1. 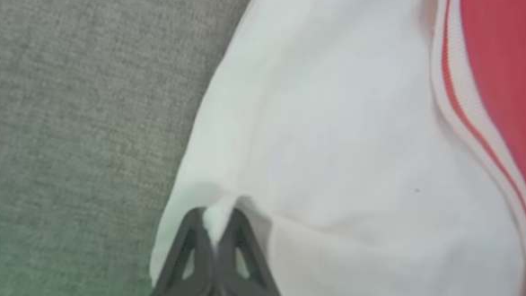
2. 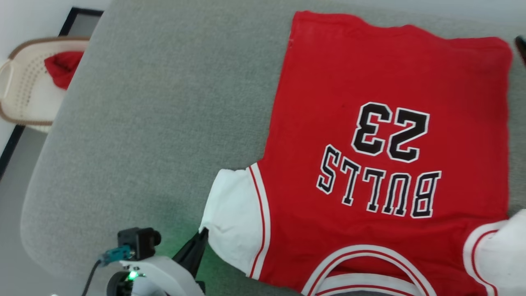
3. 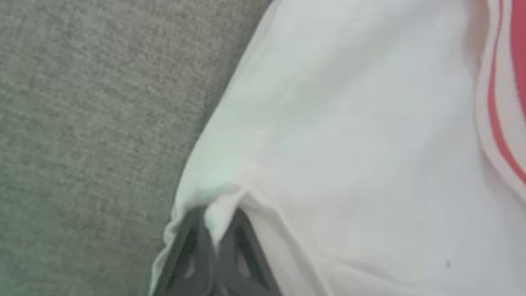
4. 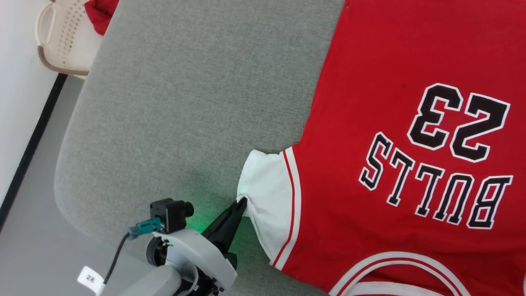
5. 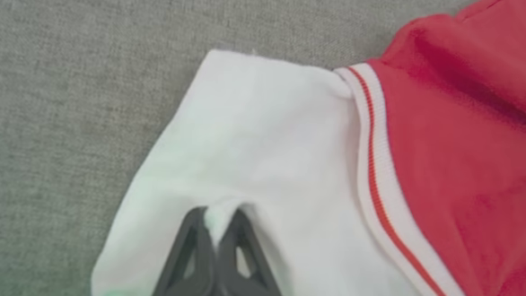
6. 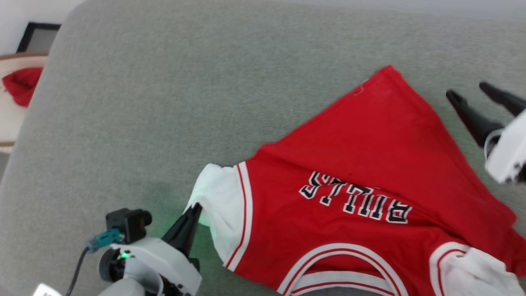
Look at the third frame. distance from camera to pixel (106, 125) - 8.2 centimetres.
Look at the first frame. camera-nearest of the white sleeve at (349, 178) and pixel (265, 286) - Pixel (265, 286).
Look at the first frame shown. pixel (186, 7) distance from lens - 11.8 centimetres.
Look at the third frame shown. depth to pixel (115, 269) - 7.9 centimetres.
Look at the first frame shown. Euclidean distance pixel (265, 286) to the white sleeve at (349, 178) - 5.4 centimetres.
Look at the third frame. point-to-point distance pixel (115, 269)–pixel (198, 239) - 1.6 centimetres.
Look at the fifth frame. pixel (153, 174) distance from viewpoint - 11.4 centimetres.
